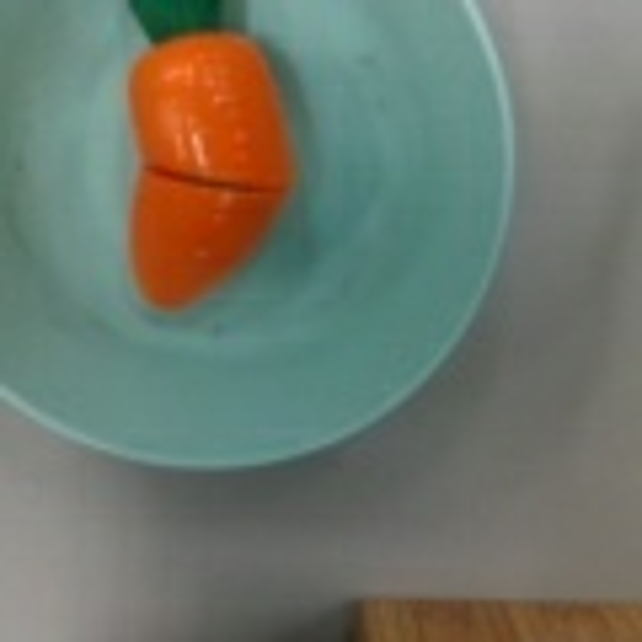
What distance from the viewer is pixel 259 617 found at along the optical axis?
263mm

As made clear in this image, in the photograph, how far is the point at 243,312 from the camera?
0.729ft

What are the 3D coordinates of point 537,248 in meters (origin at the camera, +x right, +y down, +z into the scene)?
(0.053, -0.027, 0.225)

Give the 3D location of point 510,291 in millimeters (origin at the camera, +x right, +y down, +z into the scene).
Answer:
(46, -16, 229)

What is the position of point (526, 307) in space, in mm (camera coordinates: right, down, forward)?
(51, -11, 231)

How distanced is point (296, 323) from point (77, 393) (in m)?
0.060

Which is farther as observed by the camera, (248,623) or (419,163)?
(248,623)

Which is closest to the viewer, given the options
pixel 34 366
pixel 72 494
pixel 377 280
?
pixel 34 366

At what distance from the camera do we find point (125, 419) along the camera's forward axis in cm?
19.1

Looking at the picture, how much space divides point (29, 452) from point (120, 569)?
0.048 metres

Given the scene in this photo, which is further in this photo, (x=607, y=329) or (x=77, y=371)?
(x=607, y=329)

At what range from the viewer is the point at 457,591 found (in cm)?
26.3

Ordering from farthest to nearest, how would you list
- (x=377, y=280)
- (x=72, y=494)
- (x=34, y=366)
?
(x=72, y=494) > (x=377, y=280) > (x=34, y=366)

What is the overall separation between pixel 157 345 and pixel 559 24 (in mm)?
132

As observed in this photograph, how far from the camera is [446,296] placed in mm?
191

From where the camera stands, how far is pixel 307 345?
21.6 cm

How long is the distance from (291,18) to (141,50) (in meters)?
0.037

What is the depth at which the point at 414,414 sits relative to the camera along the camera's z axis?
240 mm

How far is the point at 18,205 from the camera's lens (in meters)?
0.202

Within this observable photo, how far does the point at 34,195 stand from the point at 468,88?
4.30 inches

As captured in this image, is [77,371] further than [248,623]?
No

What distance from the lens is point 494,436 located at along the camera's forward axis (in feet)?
0.801

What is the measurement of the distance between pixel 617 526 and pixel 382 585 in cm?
7.7
